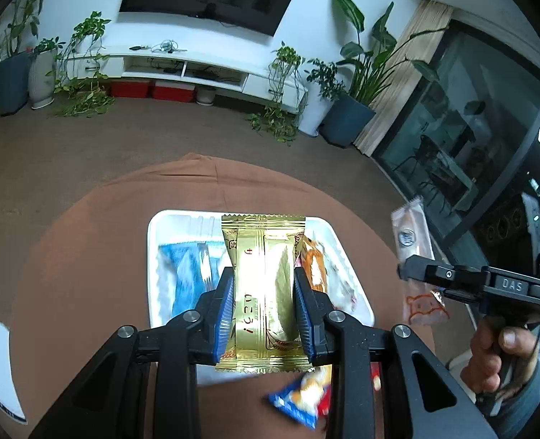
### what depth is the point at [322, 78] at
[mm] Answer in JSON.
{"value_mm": 1832}

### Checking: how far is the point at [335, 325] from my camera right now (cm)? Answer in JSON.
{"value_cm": 7.3}

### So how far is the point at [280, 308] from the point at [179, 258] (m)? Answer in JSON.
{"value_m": 0.177}

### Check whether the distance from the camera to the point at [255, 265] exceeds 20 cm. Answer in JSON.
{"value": false}

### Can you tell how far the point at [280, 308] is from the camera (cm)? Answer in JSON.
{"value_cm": 10.8}

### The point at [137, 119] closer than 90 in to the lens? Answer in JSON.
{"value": true}

